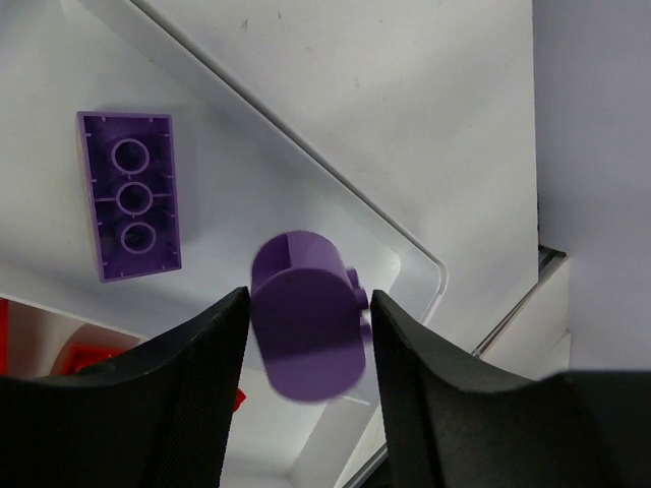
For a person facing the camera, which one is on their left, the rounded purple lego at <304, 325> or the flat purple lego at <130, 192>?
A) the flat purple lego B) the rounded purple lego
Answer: B) the rounded purple lego
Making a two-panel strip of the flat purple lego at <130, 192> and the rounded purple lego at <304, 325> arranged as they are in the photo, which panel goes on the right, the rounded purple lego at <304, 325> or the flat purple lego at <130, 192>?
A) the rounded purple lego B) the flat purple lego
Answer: A) the rounded purple lego
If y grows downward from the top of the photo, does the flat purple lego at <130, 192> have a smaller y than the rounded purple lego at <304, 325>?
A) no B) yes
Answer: B) yes
